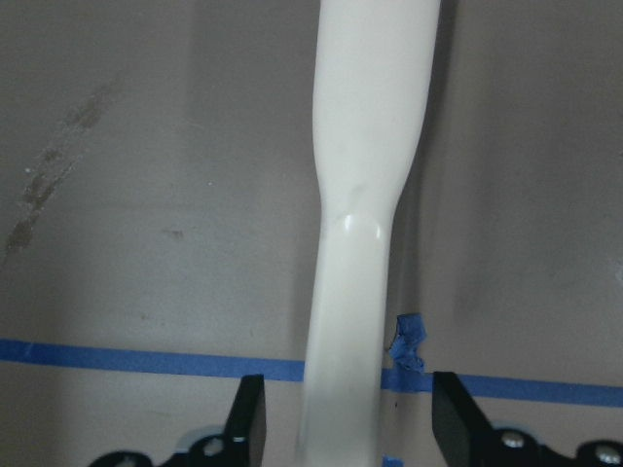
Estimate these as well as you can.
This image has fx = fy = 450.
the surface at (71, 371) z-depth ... 208 millimetres
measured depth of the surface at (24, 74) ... 196 millimetres
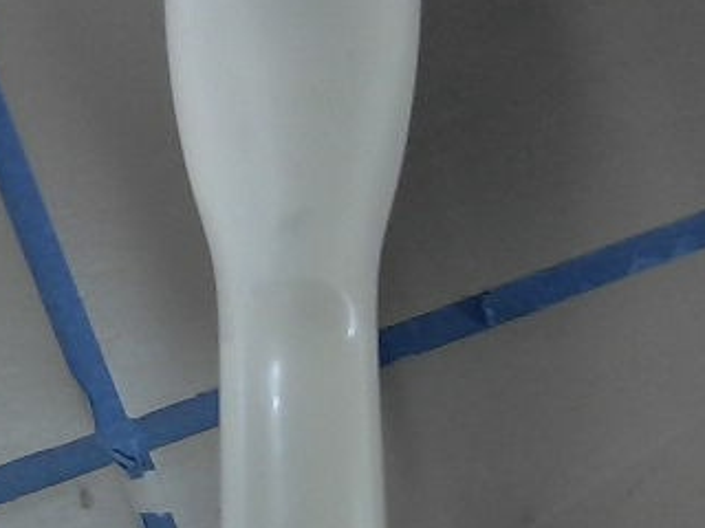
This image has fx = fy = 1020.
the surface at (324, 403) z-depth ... 138 millimetres
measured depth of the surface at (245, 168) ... 140 millimetres
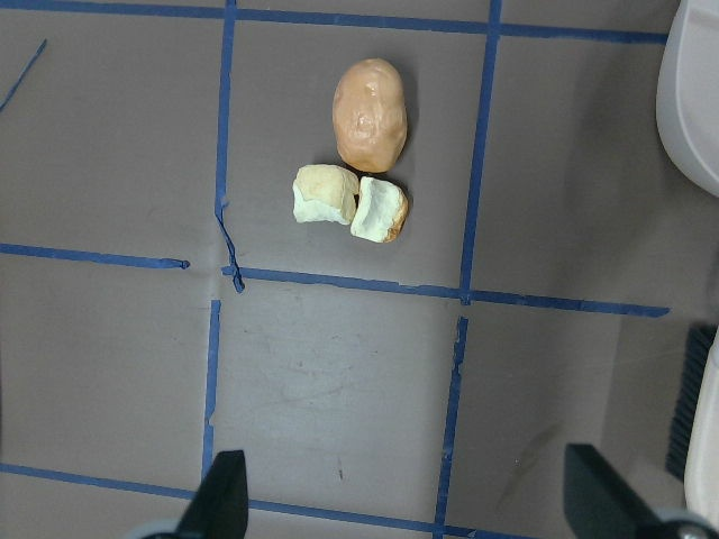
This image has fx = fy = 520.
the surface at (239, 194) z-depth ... 496 millimetres
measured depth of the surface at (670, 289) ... 471 millimetres
